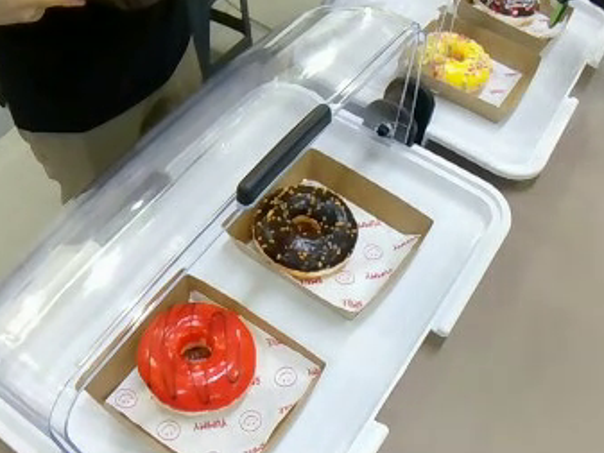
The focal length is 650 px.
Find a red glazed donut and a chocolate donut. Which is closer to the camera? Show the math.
Red glazed donut: at (196, 351), depth ~ 49.6 cm
Chocolate donut: at (303, 226), depth ~ 56.8 cm
Comparison: 49.6 < 56.8
Closer to the camera: red glazed donut
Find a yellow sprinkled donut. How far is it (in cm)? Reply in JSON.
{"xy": [454, 58], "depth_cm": 72.2}
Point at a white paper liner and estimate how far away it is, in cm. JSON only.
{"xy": [219, 443], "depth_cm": 48.4}
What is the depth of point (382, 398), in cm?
50.6
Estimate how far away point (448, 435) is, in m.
0.522
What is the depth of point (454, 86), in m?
0.692
